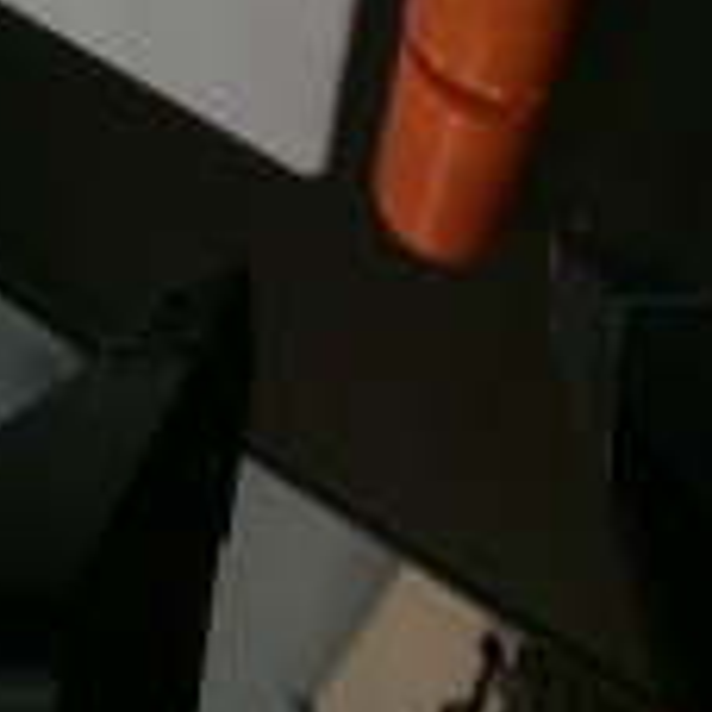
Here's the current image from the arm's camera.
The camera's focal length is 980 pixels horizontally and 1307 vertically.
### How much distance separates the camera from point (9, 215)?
39.6 cm

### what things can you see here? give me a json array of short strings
["orange cylinder with a rounded end", "flat pale grey object with a rounded corner", "dark flat surface", "two black gripper fingers"]

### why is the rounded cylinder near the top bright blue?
it's orange, not blue

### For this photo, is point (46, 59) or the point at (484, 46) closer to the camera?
The point at (484, 46)

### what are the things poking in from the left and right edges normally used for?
they're used for gripping and picking things up.

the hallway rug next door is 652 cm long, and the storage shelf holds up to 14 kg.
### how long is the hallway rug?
the hallway rug is 652 cm long.

